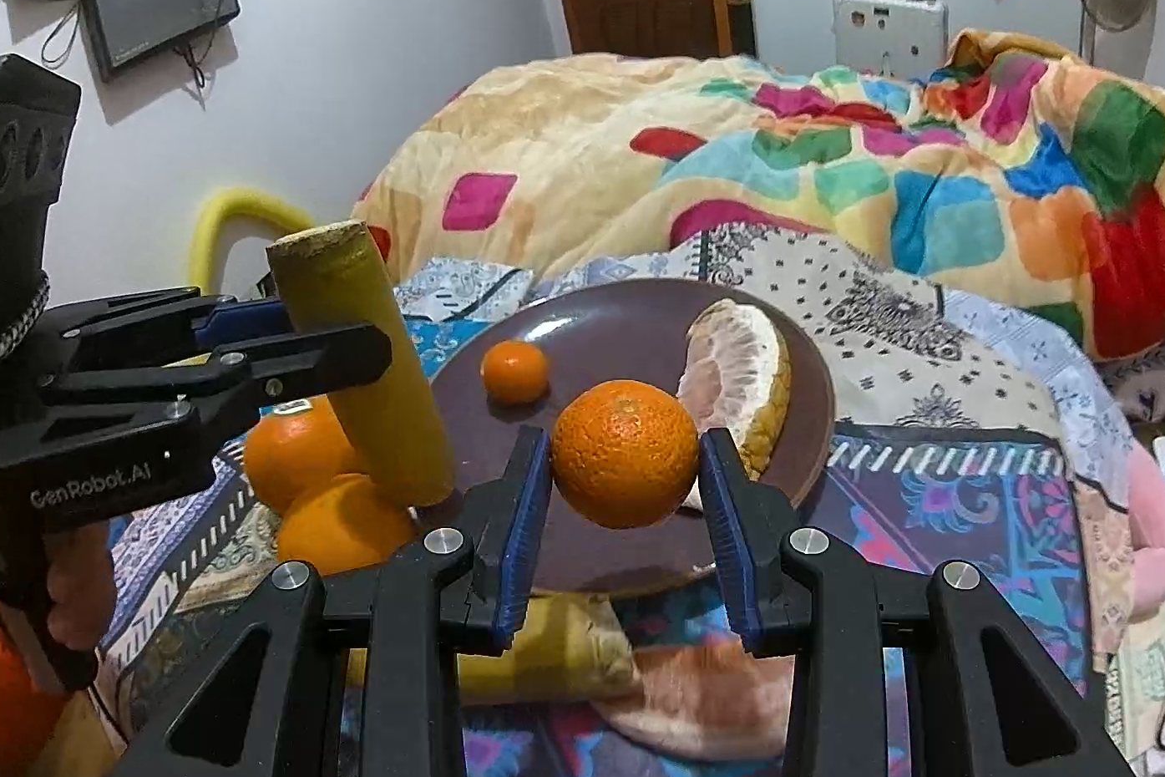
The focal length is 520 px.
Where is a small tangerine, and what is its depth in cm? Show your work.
Location: (513, 373)
Edge pixels: (480, 375), (549, 375)
Size in pixels = 549 - 480 = 69 px
Actual size ≈ 3.4 cm
Distance from the camera = focal length * actual size / size in pixels = 520 * 3.4 / 69 = 25.6 cm
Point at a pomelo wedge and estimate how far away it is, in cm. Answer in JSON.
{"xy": [702, 702], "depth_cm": 11.9}
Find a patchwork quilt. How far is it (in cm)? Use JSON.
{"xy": [886, 184], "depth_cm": 43.0}
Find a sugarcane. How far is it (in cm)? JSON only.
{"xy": [397, 420], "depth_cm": 15.6}
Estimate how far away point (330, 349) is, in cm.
12.3
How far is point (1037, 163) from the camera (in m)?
0.456
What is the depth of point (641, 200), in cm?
45.9
